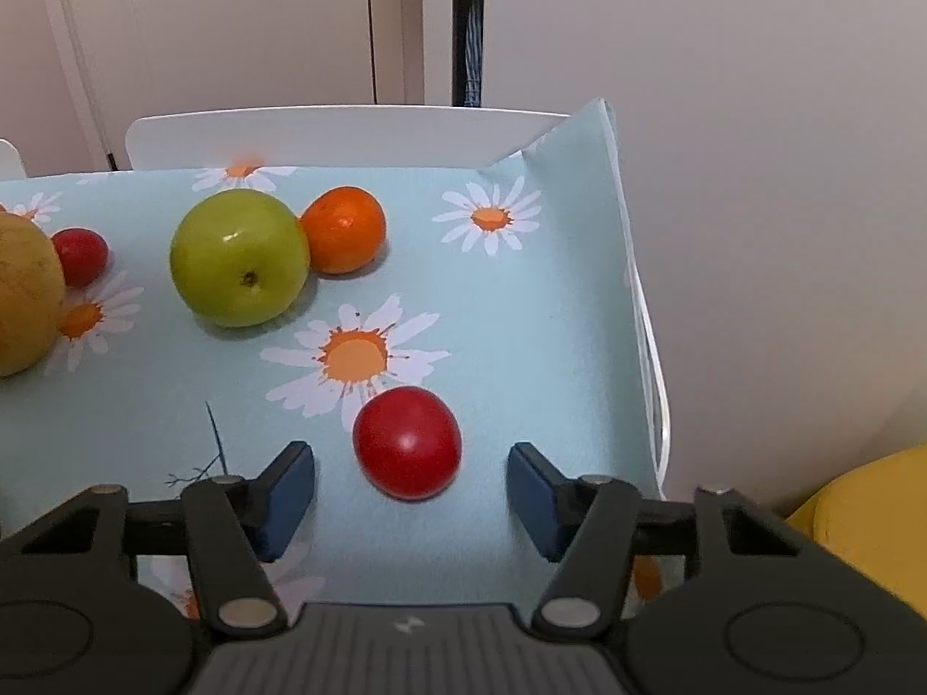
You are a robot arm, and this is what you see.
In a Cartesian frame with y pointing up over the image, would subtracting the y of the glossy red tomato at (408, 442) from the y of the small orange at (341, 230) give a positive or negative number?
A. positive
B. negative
A
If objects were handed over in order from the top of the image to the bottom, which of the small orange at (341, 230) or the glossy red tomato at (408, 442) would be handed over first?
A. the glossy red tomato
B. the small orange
B
